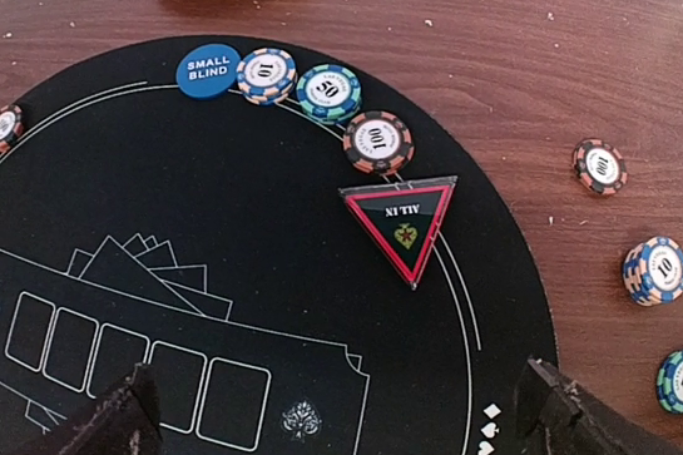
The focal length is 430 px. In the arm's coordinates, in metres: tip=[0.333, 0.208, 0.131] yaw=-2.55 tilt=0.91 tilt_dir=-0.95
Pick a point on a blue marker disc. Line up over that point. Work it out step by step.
Blue marker disc: pixel (207, 72)
Going straight down, the gripper lands at: (351, 388)
Offset right in the image: about -0.095 m
Offset up in the image: about 0.201 m
Image right, in the arm's axes = (cos(yaw), sin(yaw)) = (cos(-2.55), sin(-2.55)) = (-0.830, -0.558)
Image up, in the arm's axes = (-sin(yaw), cos(yaw)) = (0.558, -0.830)
Move = offset right * image right + offset up * image up = -0.095 * (-0.830, -0.558) + 0.201 * (0.558, -0.830) = (0.191, -0.114) m
New position = tip + move = (0.333, 0.208) + (0.191, -0.114) = (0.524, 0.094) m
Length of the move = sqrt(0.191^2 + (-0.114)^2) = 0.222 m
Lined up before moving (within 0.02 m)? 0.222 >= 0.02, so no
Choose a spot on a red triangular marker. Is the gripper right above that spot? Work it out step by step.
Red triangular marker: pixel (401, 213)
Going straight down, the gripper lands at: (351, 388)
Offset right in the image: about 0.030 m
Offset up in the image: about 0.093 m
Image right, in the arm's axes = (cos(yaw), sin(yaw)) = (cos(-2.55), sin(-2.55)) = (-0.830, -0.558)
Image up, in the arm's axes = (-sin(yaw), cos(yaw)) = (0.558, -0.830)
Move = offset right * image right + offset up * image up = 0.030 * (-0.830, -0.558) + 0.093 * (0.558, -0.830) = (0.027, -0.094) m
New position = tip + move = (0.333, 0.208) + (0.027, -0.094) = (0.360, 0.114) m
Length of the move = sqrt(0.027^2 + (-0.094)^2) = 0.098 m
Lined up (within 0.02 m)? 0.098 >= 0.02, so no
